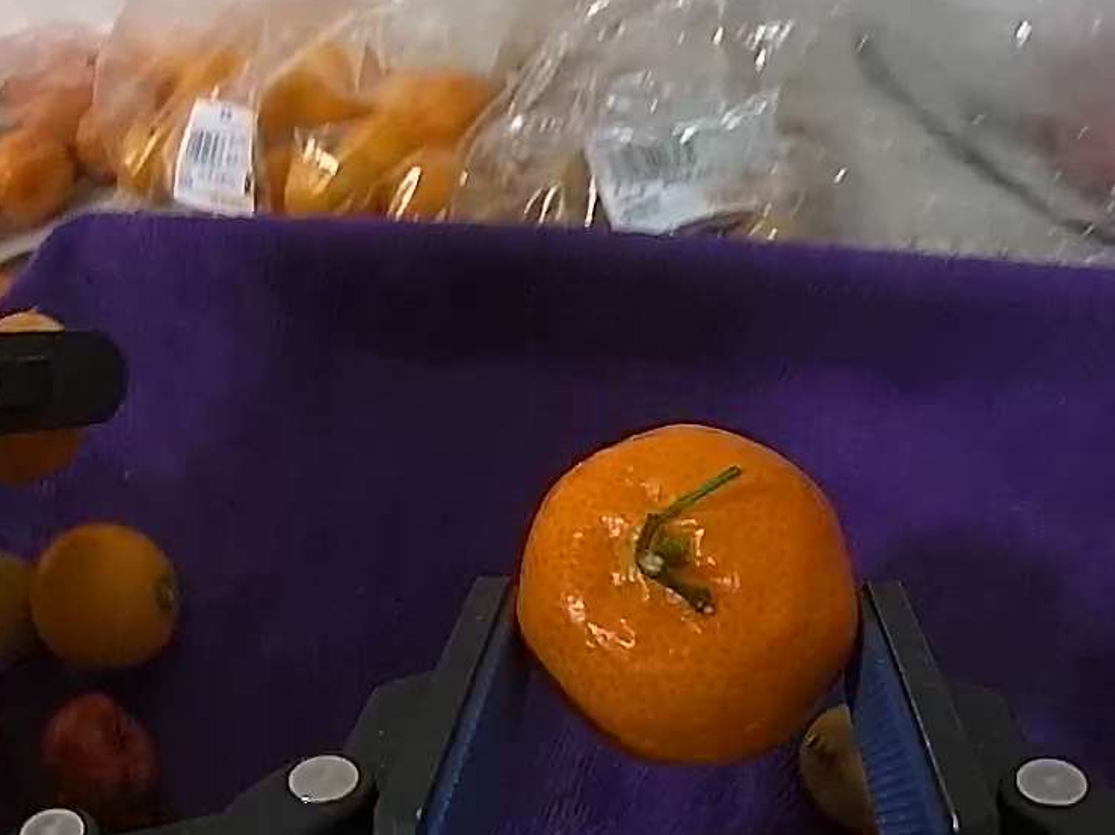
Question: Looking at the picture, what's the actual width of the smooth orange at (682, 571)? Tell me briefly.
Answer: I'd estimate 4.1 cm.

Question: Which one's further back, the purple towel at (1109, 503) or the smooth orange at (682, 571)? Tell me briefly.
Answer: The purple towel is farther.

